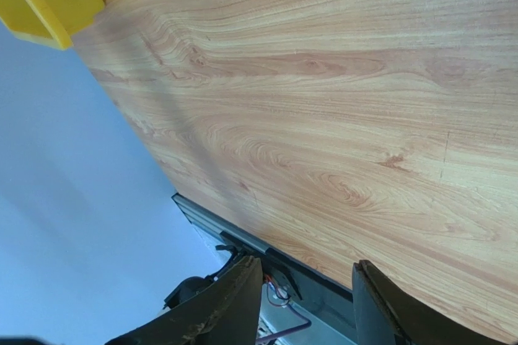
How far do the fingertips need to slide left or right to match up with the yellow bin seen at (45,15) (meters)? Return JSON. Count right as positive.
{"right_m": -0.229}
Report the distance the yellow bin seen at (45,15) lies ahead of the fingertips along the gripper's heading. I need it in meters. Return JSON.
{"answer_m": 0.273}
